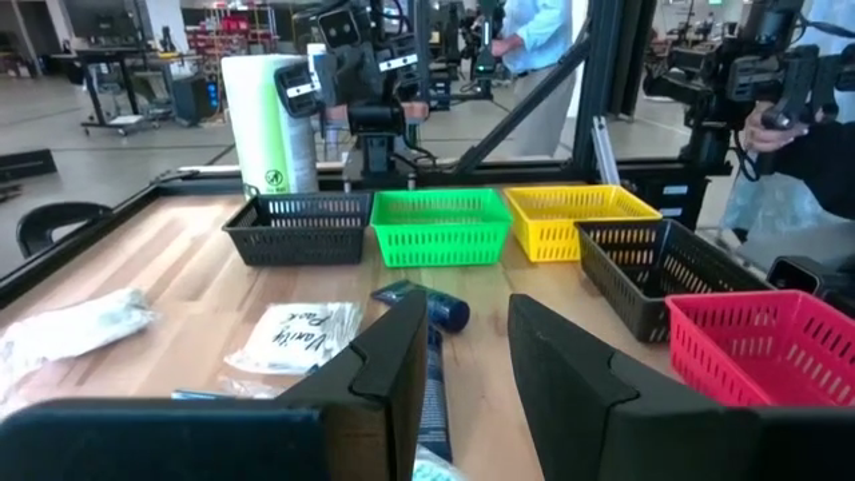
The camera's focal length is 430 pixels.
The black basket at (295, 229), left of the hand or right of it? I'd say left.
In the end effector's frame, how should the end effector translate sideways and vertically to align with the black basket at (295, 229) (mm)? Move the gripper 155 millimeters left and 88 millimeters down.
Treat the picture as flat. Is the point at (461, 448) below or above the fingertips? In the picture, the point at (461, 448) is below the fingertips.
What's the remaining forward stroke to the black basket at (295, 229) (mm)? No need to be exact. 343 millimeters more.
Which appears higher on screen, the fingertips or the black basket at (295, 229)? The black basket at (295, 229) is higher in the picture.
